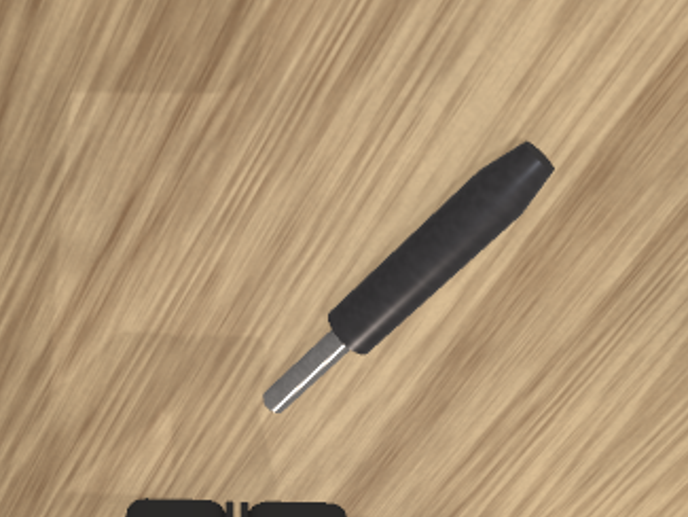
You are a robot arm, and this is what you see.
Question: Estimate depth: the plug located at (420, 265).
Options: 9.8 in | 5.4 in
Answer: 5.4 in

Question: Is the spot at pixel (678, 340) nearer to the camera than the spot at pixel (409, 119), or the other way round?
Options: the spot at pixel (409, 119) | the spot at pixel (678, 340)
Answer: the spot at pixel (409, 119)

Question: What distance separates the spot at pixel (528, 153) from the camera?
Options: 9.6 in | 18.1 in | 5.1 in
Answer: 5.1 in

